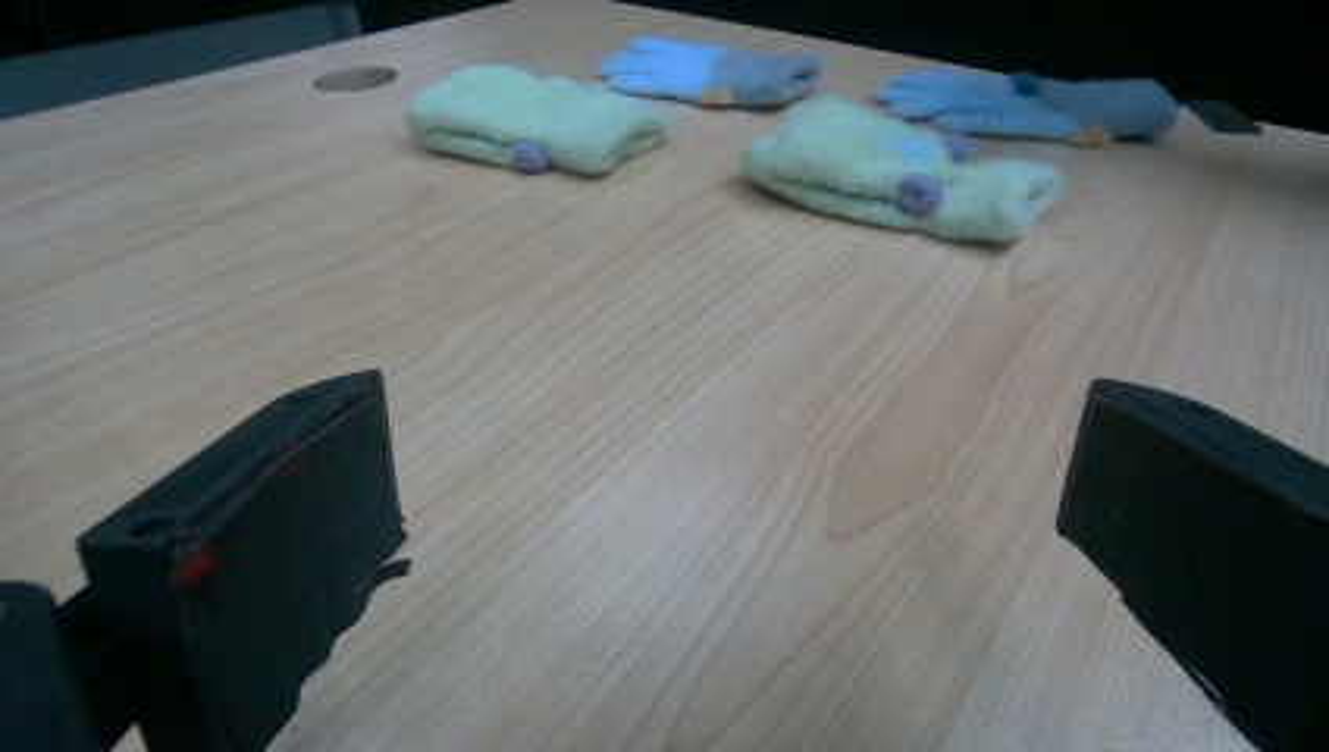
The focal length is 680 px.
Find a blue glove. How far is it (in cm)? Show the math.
Pixel: (703, 73)
Edge pixels: (603, 63), (812, 86)
Apparent size = √((812 - 603)² + (86 - 63)²) = 210 px
Real size ≈ 12.4 cm
Distance from the camera = focal length × real size / apparent size = 680 × 12.4 / 210 = 40.2 cm
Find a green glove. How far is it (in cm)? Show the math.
Pixel: (872, 170)
Edge pixels: (768, 134), (1033, 221)
Apparent size = √((1033 - 768)² + (221 - 134)²) = 279 px
Real size ≈ 10.6 cm
Distance from the camera = focal length × real size / apparent size = 680 × 10.6 / 279 = 25.8 cm
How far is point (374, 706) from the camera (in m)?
0.123
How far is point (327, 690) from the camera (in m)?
0.126
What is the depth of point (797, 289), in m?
0.231
